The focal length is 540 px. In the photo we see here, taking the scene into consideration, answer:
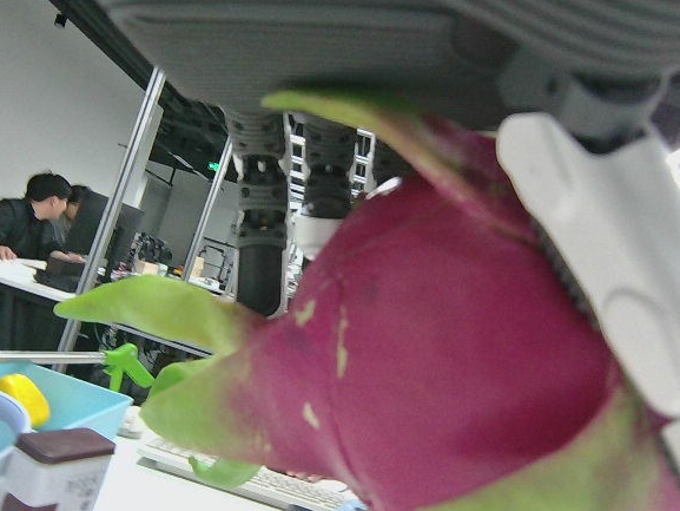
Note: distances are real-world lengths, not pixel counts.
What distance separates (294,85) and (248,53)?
0.011m

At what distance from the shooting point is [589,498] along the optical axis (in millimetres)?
79

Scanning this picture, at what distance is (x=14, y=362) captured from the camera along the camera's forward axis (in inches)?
33.30

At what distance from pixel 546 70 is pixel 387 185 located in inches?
1.91

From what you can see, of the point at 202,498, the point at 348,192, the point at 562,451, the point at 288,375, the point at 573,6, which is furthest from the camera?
the point at 202,498

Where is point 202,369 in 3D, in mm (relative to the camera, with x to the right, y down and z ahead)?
(-33, 27, 129)

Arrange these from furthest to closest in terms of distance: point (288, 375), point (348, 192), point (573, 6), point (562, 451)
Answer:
1. point (348, 192)
2. point (288, 375)
3. point (562, 451)
4. point (573, 6)

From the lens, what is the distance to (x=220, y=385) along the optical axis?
0.398 ft

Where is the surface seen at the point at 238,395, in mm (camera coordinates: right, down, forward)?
(-22, 30, 118)

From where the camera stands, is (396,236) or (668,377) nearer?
(668,377)

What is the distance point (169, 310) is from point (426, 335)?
8.3 centimetres

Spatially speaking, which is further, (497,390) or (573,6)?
(497,390)

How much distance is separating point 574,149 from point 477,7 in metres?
0.022

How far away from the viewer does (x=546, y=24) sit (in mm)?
63

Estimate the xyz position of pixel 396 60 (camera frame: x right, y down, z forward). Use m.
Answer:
(0.009, -0.029, 0.083)

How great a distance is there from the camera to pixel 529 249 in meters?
0.091

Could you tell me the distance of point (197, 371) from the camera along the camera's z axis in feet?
0.429

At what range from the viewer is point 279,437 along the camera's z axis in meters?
0.111

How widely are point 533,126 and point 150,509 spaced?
32.11 inches

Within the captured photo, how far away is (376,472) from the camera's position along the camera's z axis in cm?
9.8

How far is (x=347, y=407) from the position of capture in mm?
99

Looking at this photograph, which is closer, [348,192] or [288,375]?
[288,375]

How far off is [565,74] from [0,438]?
733mm
